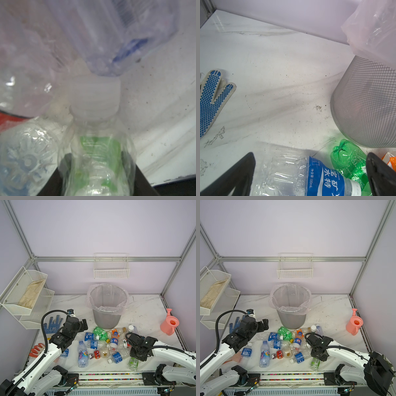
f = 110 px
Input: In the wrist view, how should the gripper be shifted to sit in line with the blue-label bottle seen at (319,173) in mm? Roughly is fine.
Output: For the TCP to aim directly at the blue-label bottle seen at (319,173), the required in-plane correction is 16 mm to the right and 137 mm down.
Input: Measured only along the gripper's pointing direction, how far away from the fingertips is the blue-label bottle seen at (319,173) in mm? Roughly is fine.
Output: The blue-label bottle seen at (319,173) lies ahead of the gripper tips, along the gripper axis, by 70 mm.
